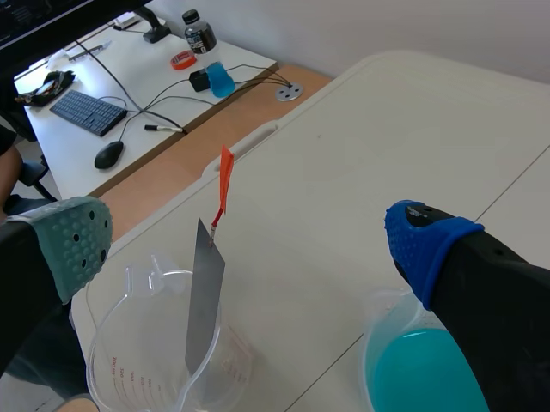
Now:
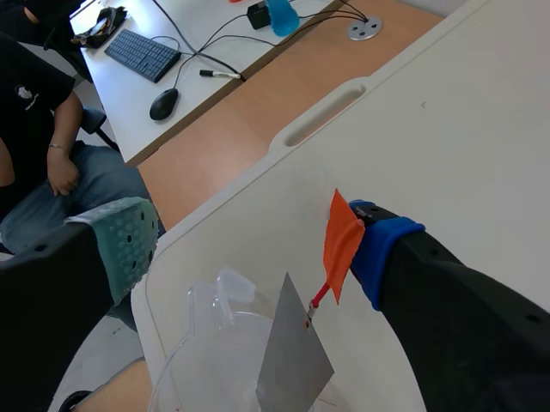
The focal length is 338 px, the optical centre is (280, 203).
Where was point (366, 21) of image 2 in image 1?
[290, 86]
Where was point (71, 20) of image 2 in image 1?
[16, 81]
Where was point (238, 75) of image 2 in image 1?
[180, 129]
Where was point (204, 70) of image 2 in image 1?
[149, 125]
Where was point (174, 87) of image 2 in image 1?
[120, 140]
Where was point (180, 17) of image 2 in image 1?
[127, 80]
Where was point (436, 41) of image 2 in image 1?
[329, 93]
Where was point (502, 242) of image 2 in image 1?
[373, 224]
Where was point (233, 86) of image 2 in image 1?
[176, 138]
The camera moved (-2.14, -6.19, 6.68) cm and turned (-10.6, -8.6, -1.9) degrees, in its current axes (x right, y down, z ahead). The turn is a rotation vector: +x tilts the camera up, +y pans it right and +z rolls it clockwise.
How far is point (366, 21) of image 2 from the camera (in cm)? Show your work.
Match in image 1: (290, 86)
Lens distortion: small
Corrected for the turn = (290, 86) rotated by (10.6, 8.6, 1.9) degrees = (350, 9)
Parallax in x = 350 − 366 = -16 px
Pixels from centre = 350 − 280 = 70 px
Depth = (focal length × move right − pixels from centre × move ahead) / parallax = (338 × (-2.14) − 70 × 6.68) / (-16) = (-723.32 − 467.6) / (-16) = -1190.92 / (-16) = 74.4 cm
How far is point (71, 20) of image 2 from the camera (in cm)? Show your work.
Match in image 1: (16, 81)
Lens distortion: small
Corrected for the turn = (16, 81) rotated by (10.6, 8.6, 1.9) degrees = (76, 13)
Parallax in y = 13 − 20 = -7 px, too small to triangulate
Depth by eye ≈ 140.1 cm
